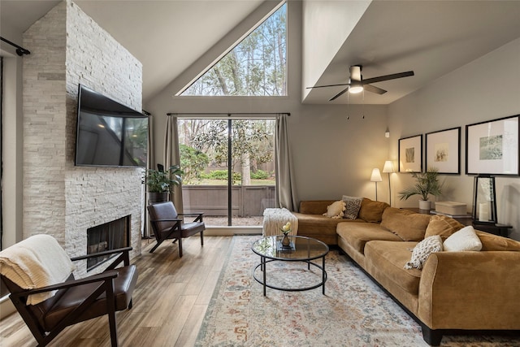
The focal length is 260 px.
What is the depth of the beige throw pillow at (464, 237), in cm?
221.5
